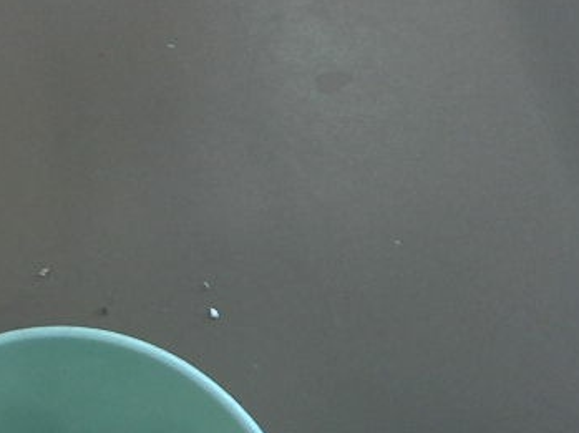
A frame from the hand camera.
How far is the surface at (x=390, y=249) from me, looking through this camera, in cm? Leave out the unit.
25.2
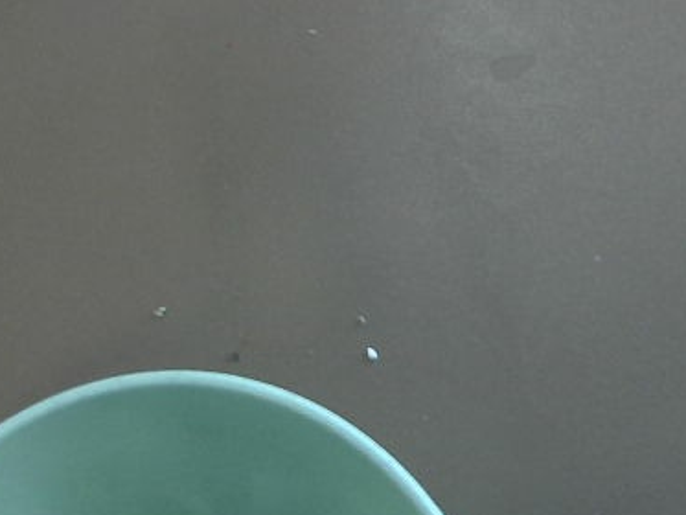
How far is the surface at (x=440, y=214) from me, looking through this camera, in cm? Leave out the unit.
23.0
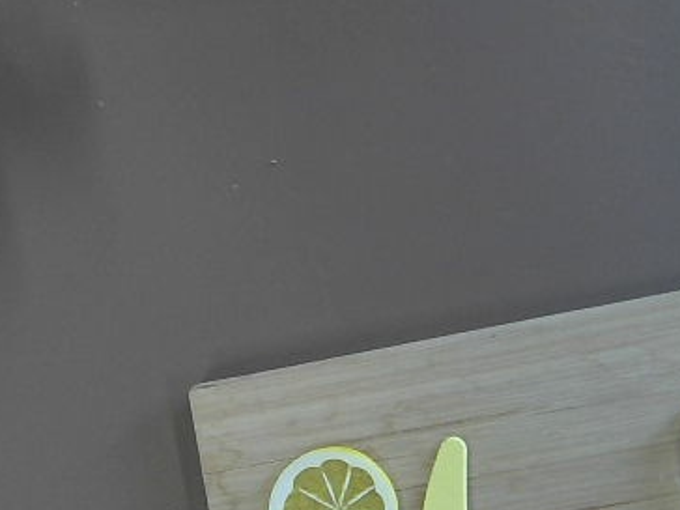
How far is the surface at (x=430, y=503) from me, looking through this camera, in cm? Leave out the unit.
38.0
